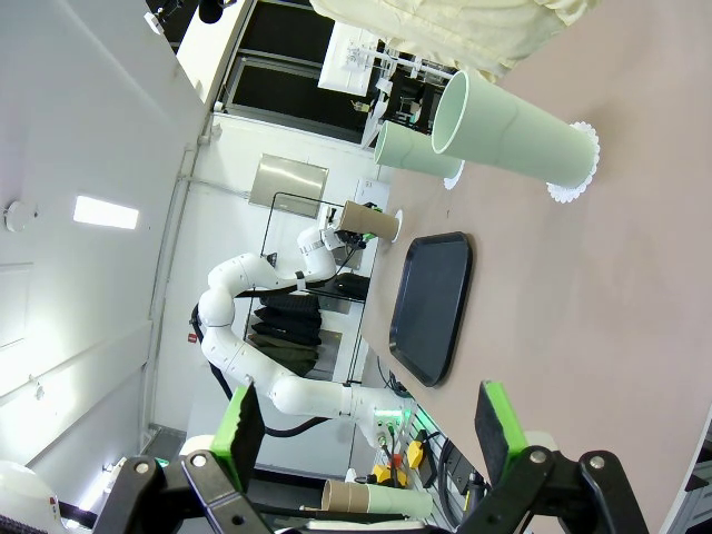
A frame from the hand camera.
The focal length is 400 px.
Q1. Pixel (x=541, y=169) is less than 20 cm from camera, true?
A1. Nope

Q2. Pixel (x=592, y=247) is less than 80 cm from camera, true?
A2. Yep

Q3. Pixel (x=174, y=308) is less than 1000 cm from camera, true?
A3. Yep

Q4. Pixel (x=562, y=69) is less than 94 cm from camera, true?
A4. Yep

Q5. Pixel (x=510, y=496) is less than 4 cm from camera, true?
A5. Nope

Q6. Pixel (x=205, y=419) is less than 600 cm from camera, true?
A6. Yep

